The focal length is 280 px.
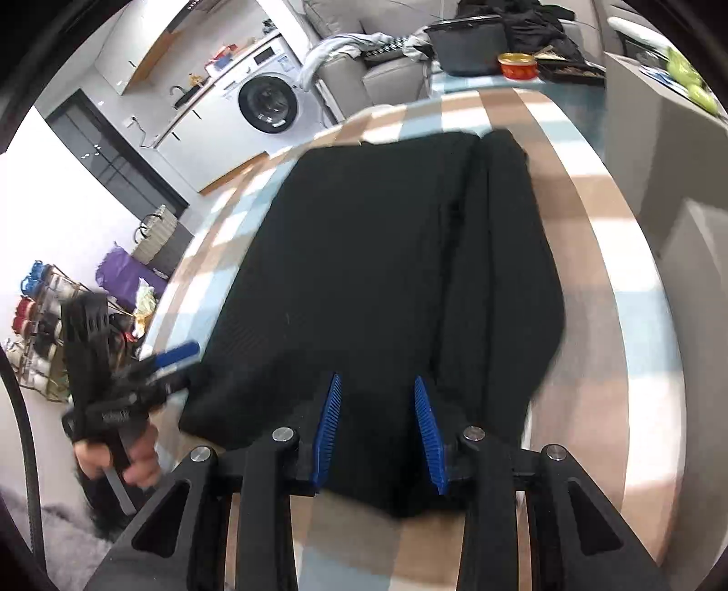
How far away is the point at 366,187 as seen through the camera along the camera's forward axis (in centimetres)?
24.4

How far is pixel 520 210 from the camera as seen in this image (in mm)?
175

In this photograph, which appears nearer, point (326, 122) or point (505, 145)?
point (505, 145)

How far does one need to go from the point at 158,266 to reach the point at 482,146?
6.158 feet

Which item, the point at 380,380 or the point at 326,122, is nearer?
the point at 380,380

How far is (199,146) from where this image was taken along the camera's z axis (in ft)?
6.789

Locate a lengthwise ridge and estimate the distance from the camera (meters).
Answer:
(464, 255), 0.178 meters

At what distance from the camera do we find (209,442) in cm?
19.1

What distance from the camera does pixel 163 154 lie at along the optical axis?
6.869ft

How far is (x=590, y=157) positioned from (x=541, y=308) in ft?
0.727

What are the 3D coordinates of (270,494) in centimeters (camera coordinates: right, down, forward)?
(-2.4, 4.2, 5.1)

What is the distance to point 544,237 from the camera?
164mm

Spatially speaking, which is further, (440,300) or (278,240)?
(278,240)

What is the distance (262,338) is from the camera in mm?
206

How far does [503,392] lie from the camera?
133 millimetres

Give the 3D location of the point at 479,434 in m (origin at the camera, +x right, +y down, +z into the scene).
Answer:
(0.031, 0.036, 0.073)

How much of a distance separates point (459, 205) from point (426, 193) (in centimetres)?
3.0

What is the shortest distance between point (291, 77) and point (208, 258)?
6.069 feet
